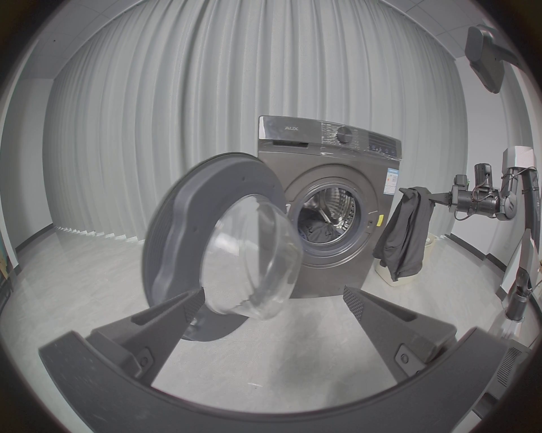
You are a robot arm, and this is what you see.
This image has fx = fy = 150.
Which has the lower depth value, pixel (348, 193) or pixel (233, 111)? pixel (348, 193)
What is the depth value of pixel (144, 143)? roughly 822mm
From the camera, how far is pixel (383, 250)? roughly 386mm
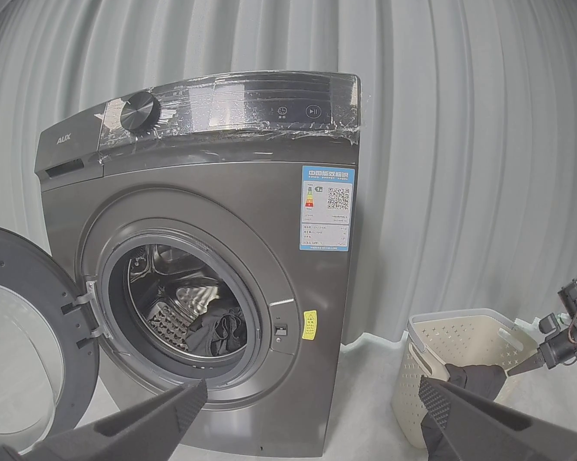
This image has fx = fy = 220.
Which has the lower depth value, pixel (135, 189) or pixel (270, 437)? pixel (135, 189)
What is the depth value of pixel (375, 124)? roughly 738mm
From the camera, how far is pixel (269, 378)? roughly 356mm
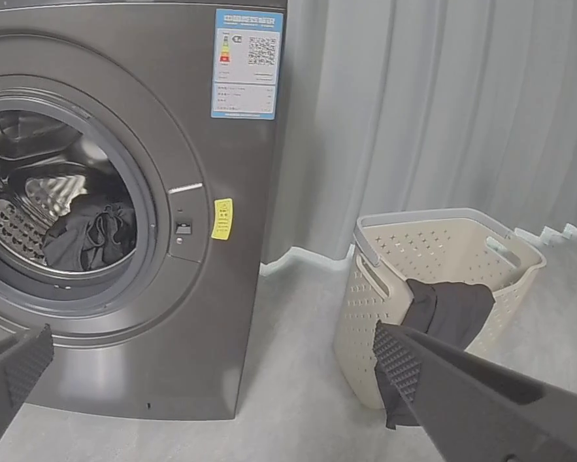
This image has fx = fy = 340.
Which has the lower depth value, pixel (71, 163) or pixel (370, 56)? pixel (71, 163)
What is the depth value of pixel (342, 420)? roughly 708mm
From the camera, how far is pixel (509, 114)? roughly 1083mm
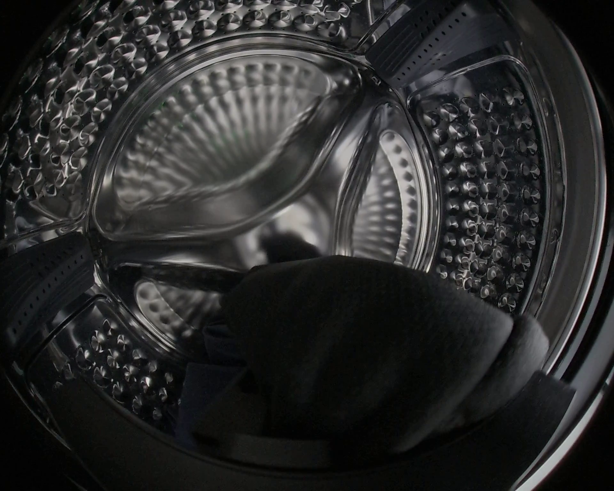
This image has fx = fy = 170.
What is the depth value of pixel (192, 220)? roughly 146mm
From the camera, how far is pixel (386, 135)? roughly 185mm
